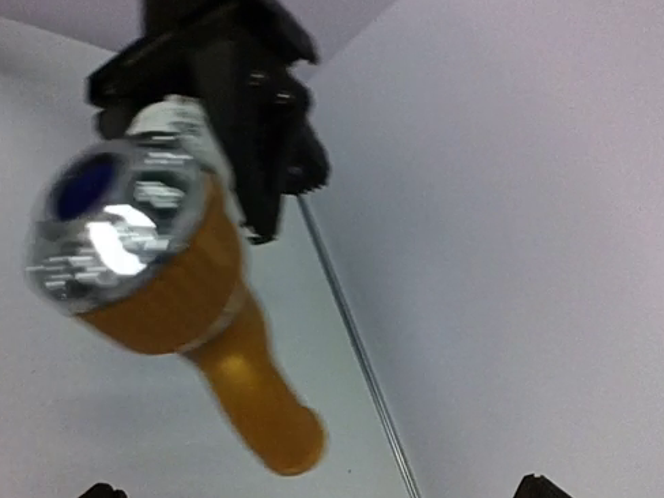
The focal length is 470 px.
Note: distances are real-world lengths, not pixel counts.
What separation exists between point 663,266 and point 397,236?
1.234 ft

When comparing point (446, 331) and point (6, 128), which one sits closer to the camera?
point (6, 128)

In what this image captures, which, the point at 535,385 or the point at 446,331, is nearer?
the point at 535,385

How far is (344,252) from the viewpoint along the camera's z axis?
0.75 metres

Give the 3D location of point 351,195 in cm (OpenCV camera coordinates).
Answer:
(3.2, -8.7, 75.5)

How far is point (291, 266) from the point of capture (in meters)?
0.65

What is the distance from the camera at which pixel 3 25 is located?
469 millimetres

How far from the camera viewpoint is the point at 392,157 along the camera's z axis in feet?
2.35

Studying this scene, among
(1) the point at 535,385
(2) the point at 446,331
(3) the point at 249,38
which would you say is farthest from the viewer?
(2) the point at 446,331

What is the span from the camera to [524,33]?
0.59 metres

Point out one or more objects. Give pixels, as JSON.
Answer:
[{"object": "round knob", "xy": [119, 223]}]

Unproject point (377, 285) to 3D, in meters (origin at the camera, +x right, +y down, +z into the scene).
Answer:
(0.069, 0.054, 0.704)

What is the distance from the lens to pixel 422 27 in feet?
2.31

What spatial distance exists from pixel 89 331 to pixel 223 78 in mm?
303

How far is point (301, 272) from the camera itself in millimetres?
654

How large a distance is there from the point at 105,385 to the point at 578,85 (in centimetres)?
64.7

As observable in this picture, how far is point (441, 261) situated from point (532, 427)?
0.846 ft

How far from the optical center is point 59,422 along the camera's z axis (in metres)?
0.31
